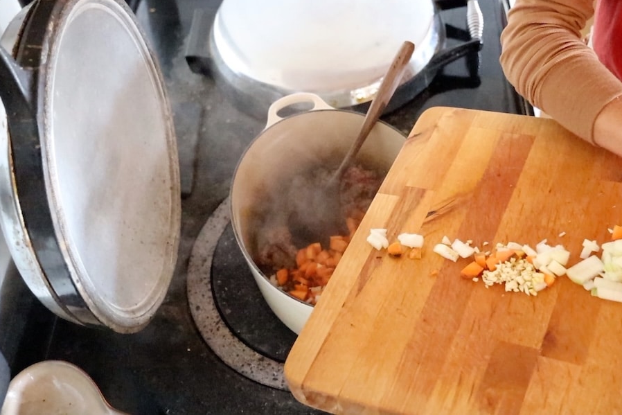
> distance from camera to the wooden spoon at [332, 186] (cm)? Number only.
106.4
> Depth to the white pot, please. Answer in cm. Number only.
106.3
> The spot at [588, 183] or the spot at [391, 39], farther from camera?
spot at [391, 39]
